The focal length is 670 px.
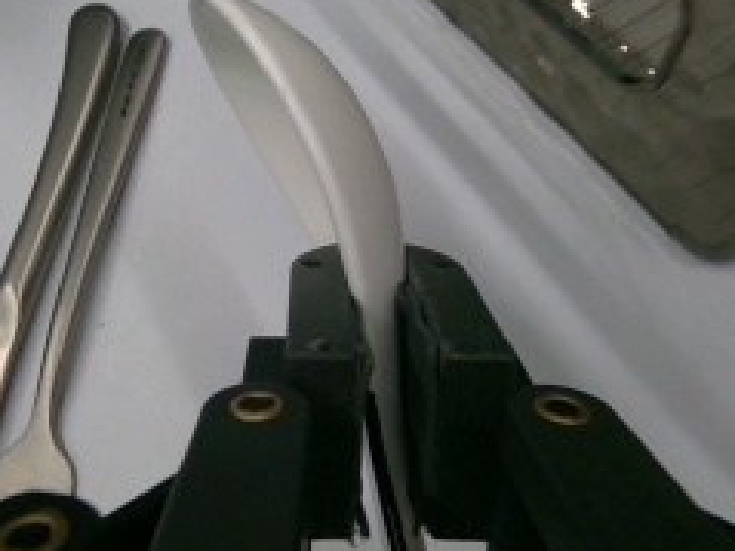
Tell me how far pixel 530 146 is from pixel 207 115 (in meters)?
0.093

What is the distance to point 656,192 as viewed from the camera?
16.7 cm

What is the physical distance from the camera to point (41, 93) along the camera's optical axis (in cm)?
20.2

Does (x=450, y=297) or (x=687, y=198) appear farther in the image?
(x=687, y=198)

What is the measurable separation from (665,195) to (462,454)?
0.376 ft

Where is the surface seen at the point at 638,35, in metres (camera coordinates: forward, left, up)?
(0.145, -0.057, 0.051)

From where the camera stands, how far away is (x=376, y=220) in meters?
0.102

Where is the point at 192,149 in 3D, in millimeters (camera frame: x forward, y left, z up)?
(190, 51, 37)

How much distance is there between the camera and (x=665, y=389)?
15.7 cm

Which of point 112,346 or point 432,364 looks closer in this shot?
point 432,364

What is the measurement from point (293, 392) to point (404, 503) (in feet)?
0.080

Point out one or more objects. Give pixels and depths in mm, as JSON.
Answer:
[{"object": "white plastic spoon", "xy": [309, 130], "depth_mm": 104}]

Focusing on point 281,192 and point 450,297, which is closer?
point 450,297

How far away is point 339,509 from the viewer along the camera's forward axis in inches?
3.02

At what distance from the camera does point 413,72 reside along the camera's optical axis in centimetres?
19.9

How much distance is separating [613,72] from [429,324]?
0.103 metres

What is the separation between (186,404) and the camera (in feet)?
0.520

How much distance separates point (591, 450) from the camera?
0.214 ft
